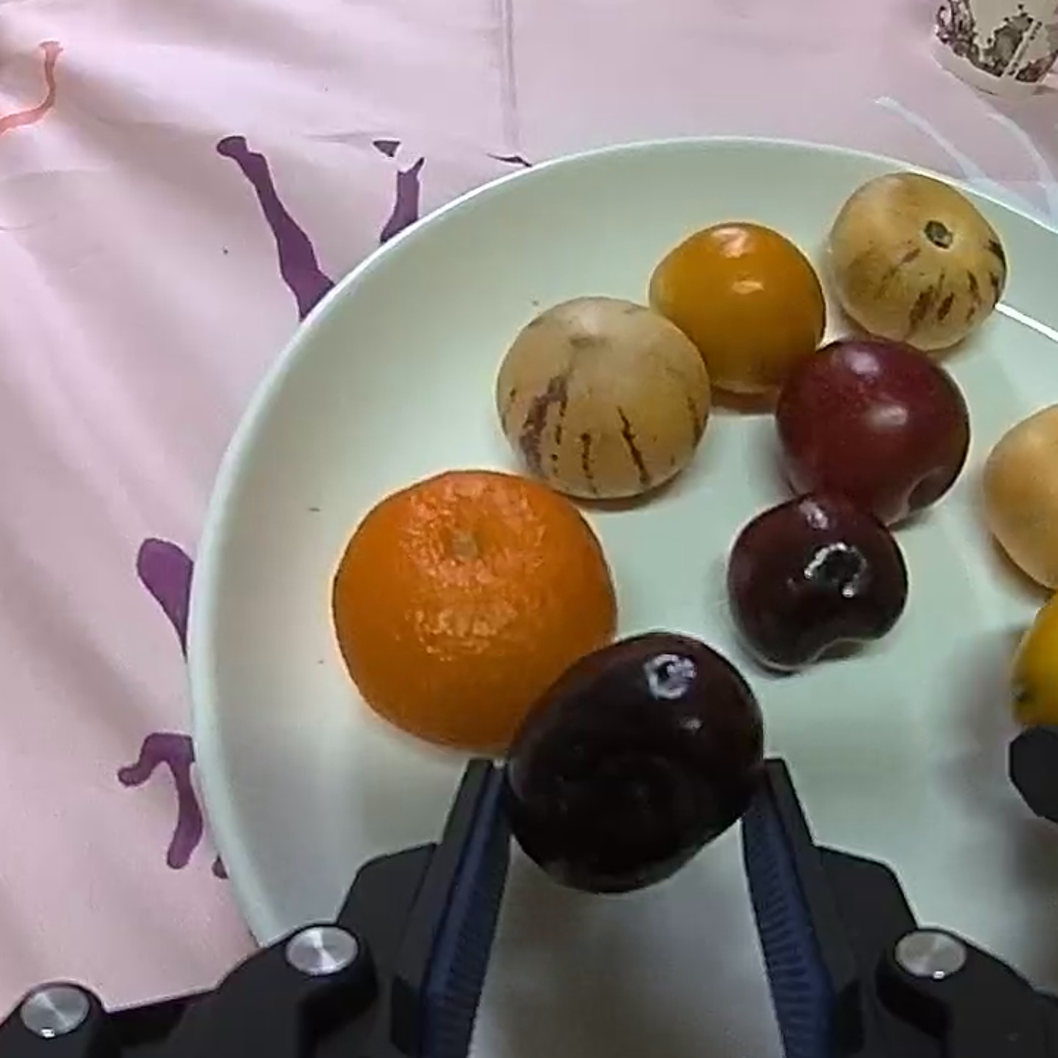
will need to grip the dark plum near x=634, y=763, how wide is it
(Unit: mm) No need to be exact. Roughly 36 millimetres.
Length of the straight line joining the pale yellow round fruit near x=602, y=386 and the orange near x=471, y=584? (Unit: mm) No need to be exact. Around 52 millimetres, point to point.
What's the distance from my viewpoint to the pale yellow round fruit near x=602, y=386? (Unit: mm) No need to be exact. Around 167 millimetres.
